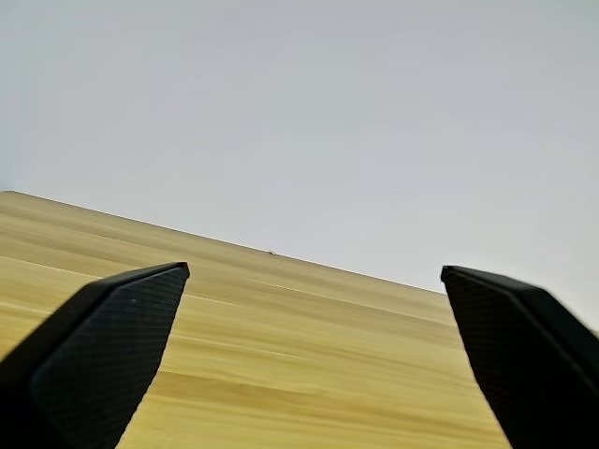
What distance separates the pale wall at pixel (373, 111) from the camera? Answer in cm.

70.4

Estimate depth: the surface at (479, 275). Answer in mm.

77

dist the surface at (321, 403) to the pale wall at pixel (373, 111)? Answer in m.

0.651

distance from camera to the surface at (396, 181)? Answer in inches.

29.9

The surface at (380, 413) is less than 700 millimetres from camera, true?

yes

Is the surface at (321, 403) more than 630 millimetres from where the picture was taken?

no

